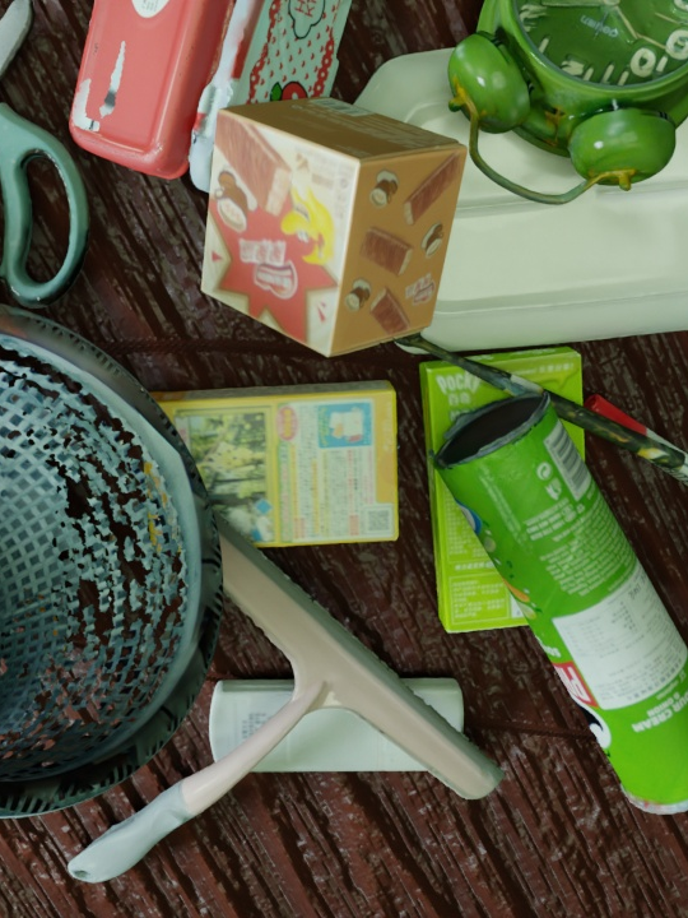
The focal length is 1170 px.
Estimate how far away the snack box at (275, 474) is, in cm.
65.1
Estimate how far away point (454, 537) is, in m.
0.646
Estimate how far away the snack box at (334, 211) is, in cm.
56.6
